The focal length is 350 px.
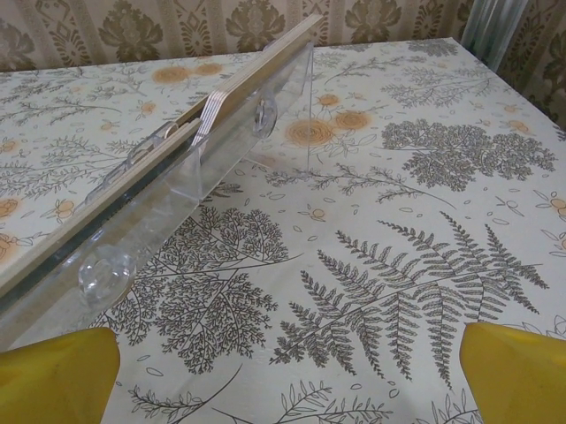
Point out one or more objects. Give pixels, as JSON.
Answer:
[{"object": "clear stand", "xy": [160, 199]}]

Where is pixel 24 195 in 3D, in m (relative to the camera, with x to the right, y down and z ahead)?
(-0.188, -0.012, 0.246)

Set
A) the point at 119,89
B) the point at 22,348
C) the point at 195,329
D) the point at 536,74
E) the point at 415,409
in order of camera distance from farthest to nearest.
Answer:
the point at 536,74 → the point at 119,89 → the point at 195,329 → the point at 415,409 → the point at 22,348

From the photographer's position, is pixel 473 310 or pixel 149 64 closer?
pixel 473 310

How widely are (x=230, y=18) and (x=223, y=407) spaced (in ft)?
1.27

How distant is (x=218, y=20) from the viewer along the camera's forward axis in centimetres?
38.7

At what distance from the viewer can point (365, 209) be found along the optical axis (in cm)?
23.1

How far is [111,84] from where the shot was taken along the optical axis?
35.5 cm

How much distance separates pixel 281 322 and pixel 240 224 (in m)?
0.07

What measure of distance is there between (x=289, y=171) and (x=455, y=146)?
13.8cm

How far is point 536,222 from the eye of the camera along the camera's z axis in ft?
0.72

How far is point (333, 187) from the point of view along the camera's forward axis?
0.25 m

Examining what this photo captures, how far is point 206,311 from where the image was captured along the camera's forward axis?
0.603 feet

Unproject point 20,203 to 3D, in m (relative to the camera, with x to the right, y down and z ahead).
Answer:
(-0.187, -0.006, 0.241)

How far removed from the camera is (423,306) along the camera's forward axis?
183 mm

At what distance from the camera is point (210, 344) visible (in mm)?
172

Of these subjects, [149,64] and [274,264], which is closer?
[274,264]

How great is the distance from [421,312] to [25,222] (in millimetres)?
255
